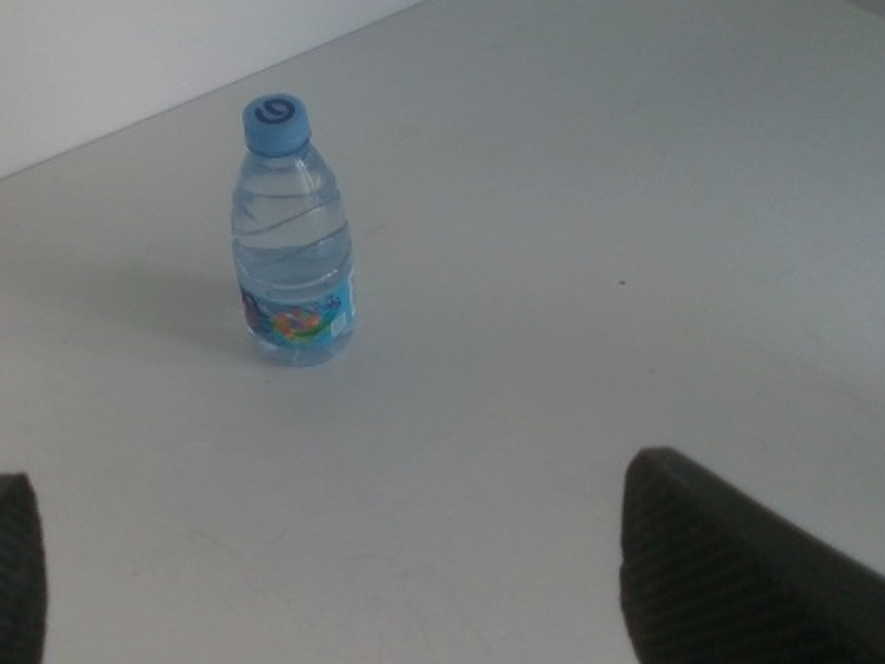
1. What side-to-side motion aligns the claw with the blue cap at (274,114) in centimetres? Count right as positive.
-2.0
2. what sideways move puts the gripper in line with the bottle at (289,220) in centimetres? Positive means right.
-1.4
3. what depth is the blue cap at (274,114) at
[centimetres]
44.6
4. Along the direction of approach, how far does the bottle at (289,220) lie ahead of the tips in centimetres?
35.4
